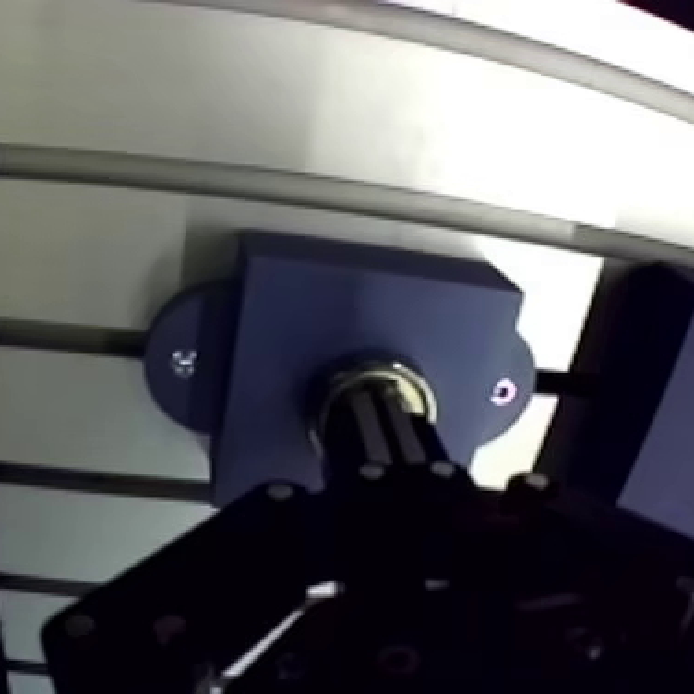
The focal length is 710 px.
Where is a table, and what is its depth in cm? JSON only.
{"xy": [207, 113], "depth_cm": 17.5}
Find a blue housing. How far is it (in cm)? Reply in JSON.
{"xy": [274, 342], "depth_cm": 17.7}
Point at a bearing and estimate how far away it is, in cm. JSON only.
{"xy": [410, 384], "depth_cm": 17.6}
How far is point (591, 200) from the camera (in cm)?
19.3
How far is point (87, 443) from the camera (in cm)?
21.5
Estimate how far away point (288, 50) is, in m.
0.17
